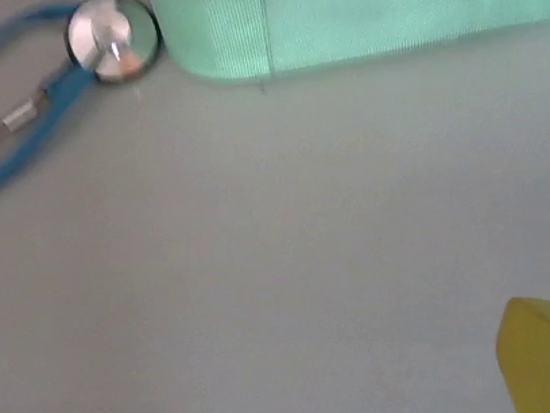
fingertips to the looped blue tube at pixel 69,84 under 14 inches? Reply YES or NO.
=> YES
